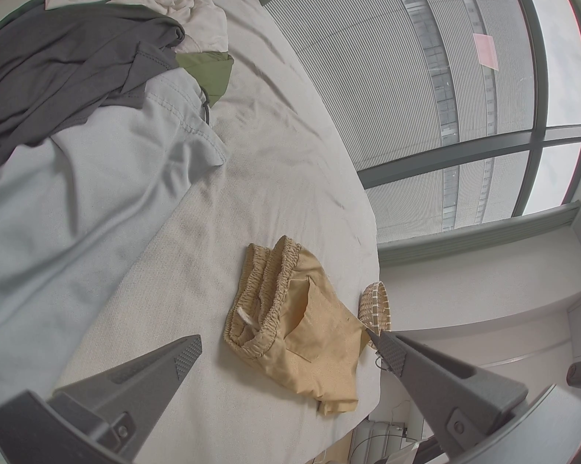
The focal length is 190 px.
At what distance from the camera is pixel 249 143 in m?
0.30

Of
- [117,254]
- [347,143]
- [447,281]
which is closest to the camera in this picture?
[117,254]

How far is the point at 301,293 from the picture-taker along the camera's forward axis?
283mm

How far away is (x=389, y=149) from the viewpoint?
1259mm

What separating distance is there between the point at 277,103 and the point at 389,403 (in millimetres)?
2982

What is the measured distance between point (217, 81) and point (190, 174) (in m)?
0.17

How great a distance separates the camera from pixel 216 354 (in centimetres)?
17.4

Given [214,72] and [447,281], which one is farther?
[447,281]

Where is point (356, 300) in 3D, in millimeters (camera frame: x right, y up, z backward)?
(238, -244, -634)

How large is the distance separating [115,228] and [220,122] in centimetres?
21.7

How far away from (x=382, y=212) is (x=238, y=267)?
1669 mm

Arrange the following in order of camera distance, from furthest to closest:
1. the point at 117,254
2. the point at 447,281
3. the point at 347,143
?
1. the point at 447,281
2. the point at 347,143
3. the point at 117,254

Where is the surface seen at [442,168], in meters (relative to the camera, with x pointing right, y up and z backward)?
(1.092, 0.469, -1.128)

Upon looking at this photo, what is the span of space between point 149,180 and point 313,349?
13.13 inches

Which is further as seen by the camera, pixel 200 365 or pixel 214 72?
pixel 214 72

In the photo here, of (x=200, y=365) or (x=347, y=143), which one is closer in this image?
(x=200, y=365)

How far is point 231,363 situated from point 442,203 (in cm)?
190.0

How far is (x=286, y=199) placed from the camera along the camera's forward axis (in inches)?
14.49

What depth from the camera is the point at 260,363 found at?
18.3 centimetres

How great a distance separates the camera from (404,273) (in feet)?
6.11

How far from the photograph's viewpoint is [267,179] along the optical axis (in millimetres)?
326

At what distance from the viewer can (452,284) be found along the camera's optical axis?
152.5 cm

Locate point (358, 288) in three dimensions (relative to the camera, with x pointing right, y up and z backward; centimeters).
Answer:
(25.6, -21.1, -67.4)
